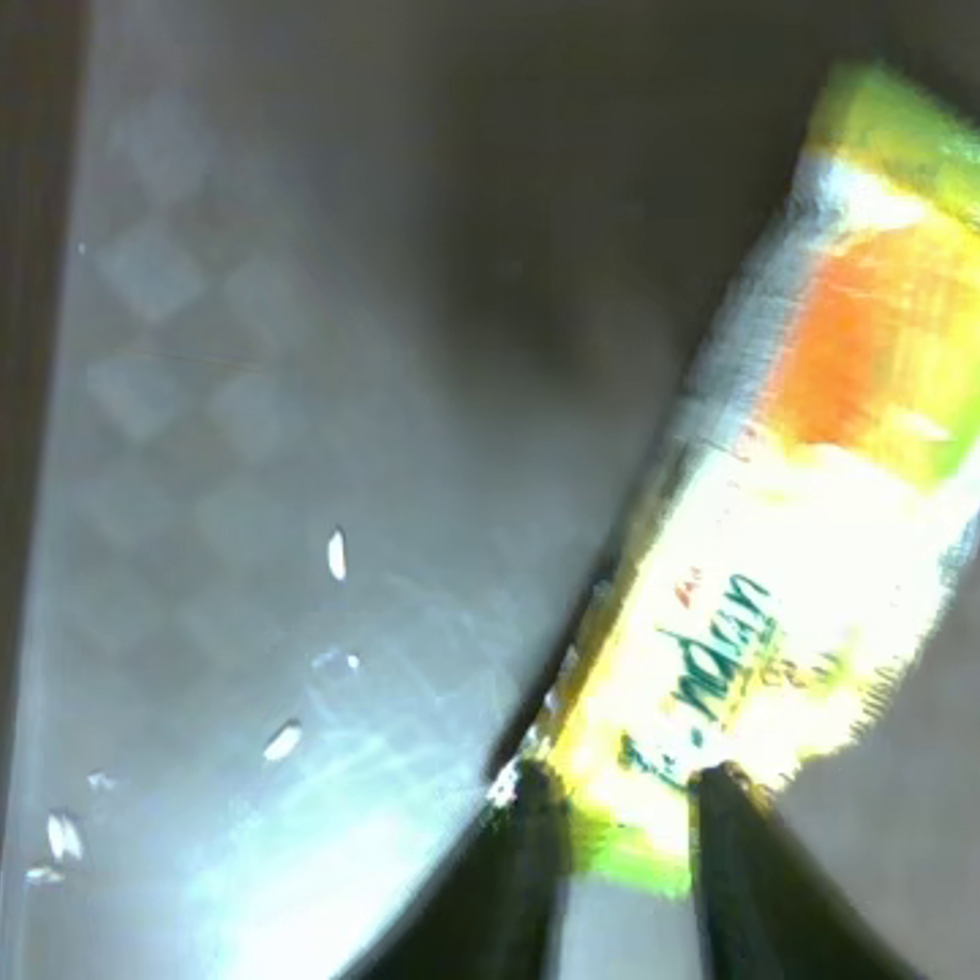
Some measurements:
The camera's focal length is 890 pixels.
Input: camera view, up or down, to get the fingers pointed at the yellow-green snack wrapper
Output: up
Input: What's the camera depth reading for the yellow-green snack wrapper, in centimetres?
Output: around 12.5 centimeters
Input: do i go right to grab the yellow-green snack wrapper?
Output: yep
